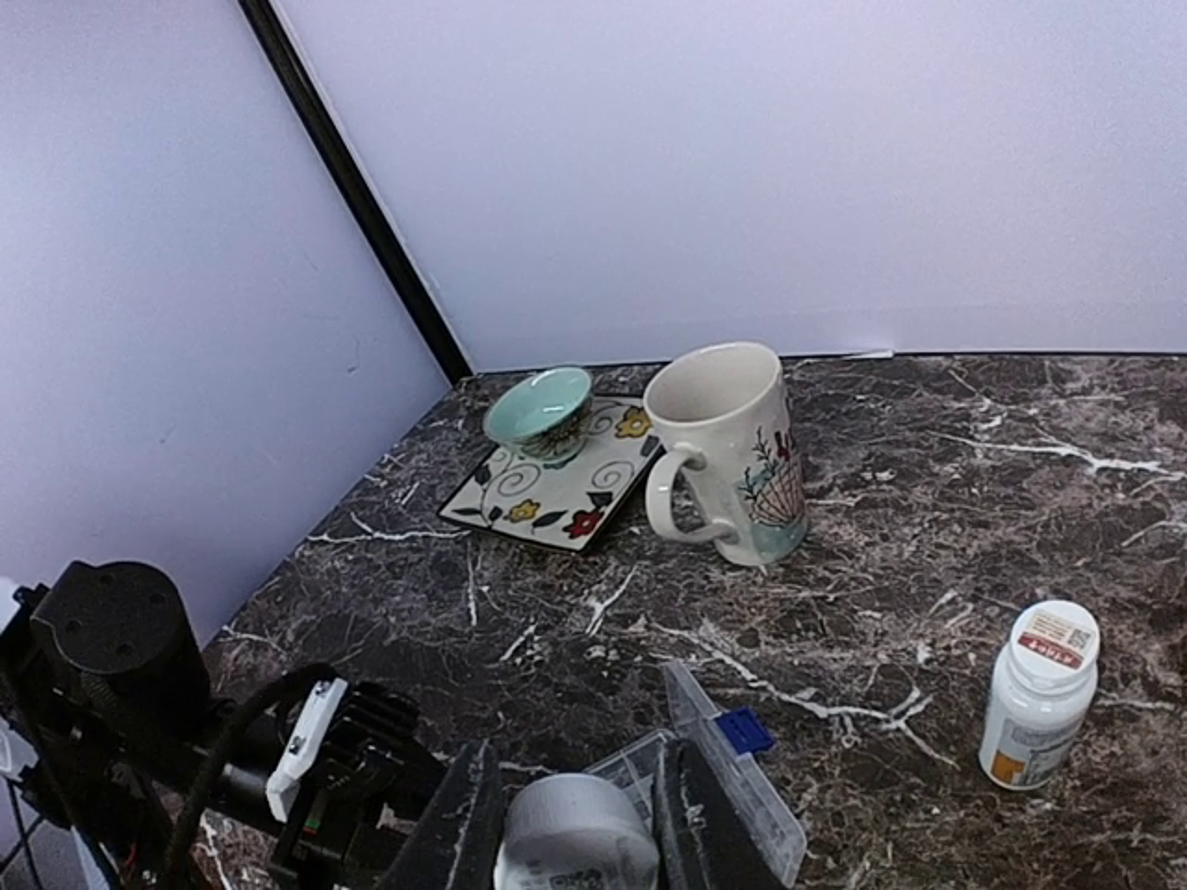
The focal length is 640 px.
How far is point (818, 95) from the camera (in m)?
0.47
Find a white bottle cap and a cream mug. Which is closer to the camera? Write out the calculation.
White bottle cap: at (1058, 635), depth ≈ 19.6 cm
Cream mug: at (731, 427), depth ≈ 36.3 cm
Comparison: 19.6 < 36.3
Answer: white bottle cap
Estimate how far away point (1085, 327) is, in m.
0.45
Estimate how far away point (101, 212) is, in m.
0.58
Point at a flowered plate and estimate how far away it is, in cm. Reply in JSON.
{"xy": [549, 505], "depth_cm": 59.1}
